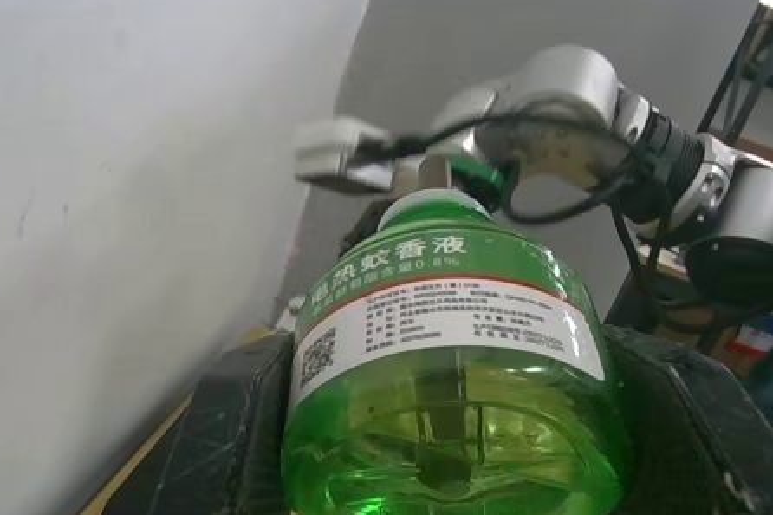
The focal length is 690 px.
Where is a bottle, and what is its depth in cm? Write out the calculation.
Pixel: (454, 436)
Edge pixels: (293, 377), (612, 377)
Span in the image = 612 − 293 = 319 px
Actual span ≈ 3.7 cm
Depth = focal length × actual span ÷ span in the image = 690 × 3.7 ÷ 319 = 8.0 cm
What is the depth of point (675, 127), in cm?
36.6
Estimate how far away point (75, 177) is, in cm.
26.4
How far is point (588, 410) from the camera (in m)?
0.07
